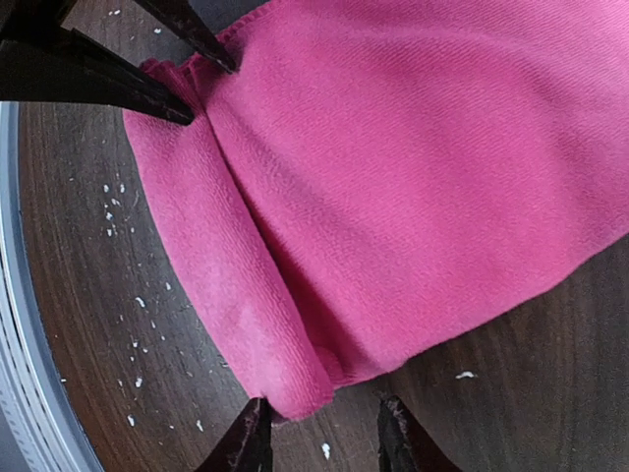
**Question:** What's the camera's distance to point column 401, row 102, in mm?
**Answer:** 101 mm from the camera.

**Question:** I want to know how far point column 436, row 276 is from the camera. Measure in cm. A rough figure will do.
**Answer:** 10 cm, roughly.

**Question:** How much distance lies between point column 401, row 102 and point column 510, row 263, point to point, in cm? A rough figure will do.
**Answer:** I'd say 6 cm.

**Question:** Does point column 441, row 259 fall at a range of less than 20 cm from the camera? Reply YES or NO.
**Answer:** YES.

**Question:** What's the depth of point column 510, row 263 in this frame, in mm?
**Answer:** 92 mm.

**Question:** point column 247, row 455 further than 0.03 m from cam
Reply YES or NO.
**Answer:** YES.

